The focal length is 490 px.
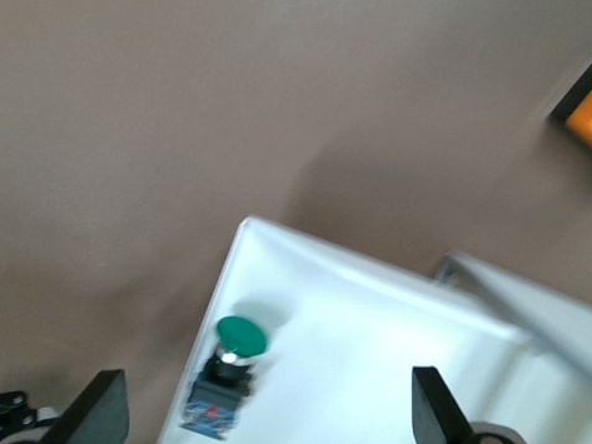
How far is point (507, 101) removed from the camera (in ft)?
1.280

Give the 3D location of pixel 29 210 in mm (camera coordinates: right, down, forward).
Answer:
(-225, -10, 408)

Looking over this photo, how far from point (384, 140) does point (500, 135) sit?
0.096 metres

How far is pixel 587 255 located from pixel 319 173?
0.821 feet

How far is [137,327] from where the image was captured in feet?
1.435

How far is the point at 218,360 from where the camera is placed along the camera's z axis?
1.119 feet

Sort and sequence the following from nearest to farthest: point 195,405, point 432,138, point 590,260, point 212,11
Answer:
1. point 195,405
2. point 212,11
3. point 432,138
4. point 590,260

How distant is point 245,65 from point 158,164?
4.27 inches

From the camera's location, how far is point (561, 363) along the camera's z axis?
0.817ft

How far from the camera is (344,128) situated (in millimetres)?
395

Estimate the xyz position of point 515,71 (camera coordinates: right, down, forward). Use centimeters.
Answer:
(17.8, -12.2, 38.4)

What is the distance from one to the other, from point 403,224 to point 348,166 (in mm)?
70

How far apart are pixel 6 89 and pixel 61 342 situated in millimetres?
223

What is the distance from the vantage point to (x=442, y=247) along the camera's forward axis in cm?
42.2

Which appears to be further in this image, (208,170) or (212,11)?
(208,170)

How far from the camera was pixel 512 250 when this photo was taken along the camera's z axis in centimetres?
42.3

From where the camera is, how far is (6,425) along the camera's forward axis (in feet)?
1.149

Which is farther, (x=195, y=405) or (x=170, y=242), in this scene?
(x=170, y=242)

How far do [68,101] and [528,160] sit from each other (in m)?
0.383

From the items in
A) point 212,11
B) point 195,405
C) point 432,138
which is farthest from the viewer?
point 432,138

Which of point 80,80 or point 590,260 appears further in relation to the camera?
point 590,260

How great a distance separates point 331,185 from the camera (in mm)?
407

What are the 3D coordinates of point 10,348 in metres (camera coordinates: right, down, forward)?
(-0.257, 0.114, 0.441)
